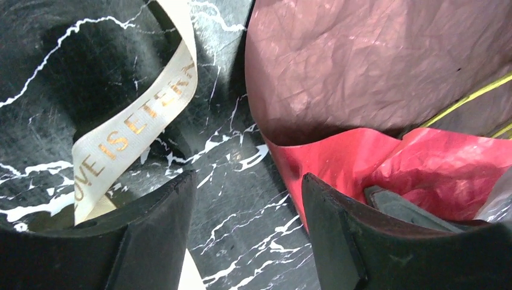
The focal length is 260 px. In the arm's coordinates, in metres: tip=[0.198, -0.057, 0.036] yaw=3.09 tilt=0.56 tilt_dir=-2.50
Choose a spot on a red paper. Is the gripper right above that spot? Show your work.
Red paper: pixel (441, 167)
Going straight down, the gripper lands at: (232, 159)
Offset right in the picture ≈ 0.199 m
Offset up in the picture ≈ -0.046 m
Picture right, in the arm's axes = (cos(yaw), sin(yaw)) = (cos(3.09), sin(3.09)) = (-0.999, 0.052)
Picture up, in the arm's axes = (-sin(yaw), cos(yaw)) = (-0.052, -0.999)
Move = offset right * picture right + offset up * picture up = 0.199 * (-0.999, 0.052) + (-0.046) * (-0.052, -0.999) = (-0.196, 0.056) m
Goal = tip + move = (0.198, -0.057) + (-0.196, 0.056) = (0.002, -0.001) m
Distance to move = sqrt((-0.196)^2 + 0.056^2) = 0.204 m
Lined up (within 0.02 m)? 0.204 >= 0.02, so no
